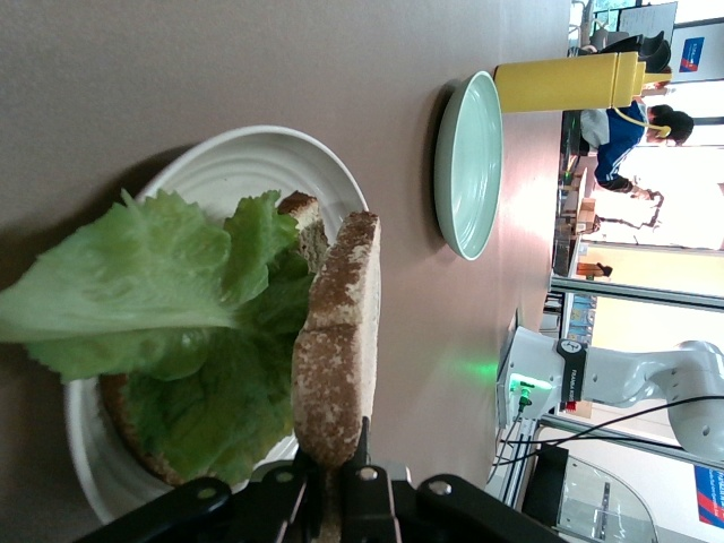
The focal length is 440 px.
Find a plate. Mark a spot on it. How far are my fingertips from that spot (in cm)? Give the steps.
Where the fingertips would meet: at (338, 442), depth ≈ 16.4 cm
Plate: at (468, 153), depth ≈ 51.3 cm
Forward = object depth - fingertip depth = 51.3 - 16.4 = 34.9 cm
Right of the fingertips ≈ 13.2 cm
Down from the fingertips ≈ -20.7 cm
Distance = sqrt(forward^2 + right^2 + down^2) = sqrt(34.9^2 + 13.2^2 + (-20.7)^2) = 42.7 cm
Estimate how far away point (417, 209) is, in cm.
41.3
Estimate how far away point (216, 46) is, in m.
0.191
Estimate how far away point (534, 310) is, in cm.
124.6
